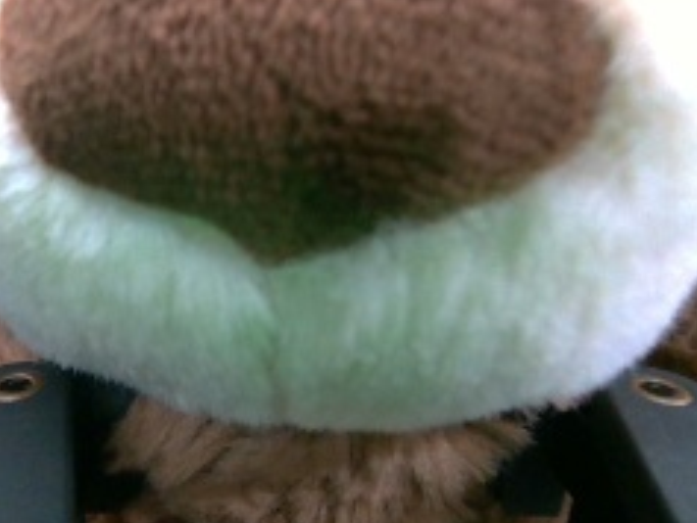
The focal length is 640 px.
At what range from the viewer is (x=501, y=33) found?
0.050 metres

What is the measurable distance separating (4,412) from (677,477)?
6.9 cm

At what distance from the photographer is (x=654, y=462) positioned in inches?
2.66

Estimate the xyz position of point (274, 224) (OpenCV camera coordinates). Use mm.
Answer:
(-6, -3, 53)

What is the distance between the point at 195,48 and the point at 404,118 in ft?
0.055

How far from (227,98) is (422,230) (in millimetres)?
19

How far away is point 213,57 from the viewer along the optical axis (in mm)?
47

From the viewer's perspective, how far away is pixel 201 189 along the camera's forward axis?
0.169 feet

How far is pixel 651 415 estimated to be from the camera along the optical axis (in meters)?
0.074

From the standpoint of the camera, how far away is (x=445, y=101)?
0.163ft

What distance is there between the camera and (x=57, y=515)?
5.4 cm

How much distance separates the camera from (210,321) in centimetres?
5.7

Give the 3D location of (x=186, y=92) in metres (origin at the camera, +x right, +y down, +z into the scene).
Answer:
(-0.012, -0.013, 0.048)

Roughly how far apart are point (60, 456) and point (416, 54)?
0.050 meters

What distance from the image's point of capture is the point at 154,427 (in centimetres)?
7.2

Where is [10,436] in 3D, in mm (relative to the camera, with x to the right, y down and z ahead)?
(-35, 18, 62)
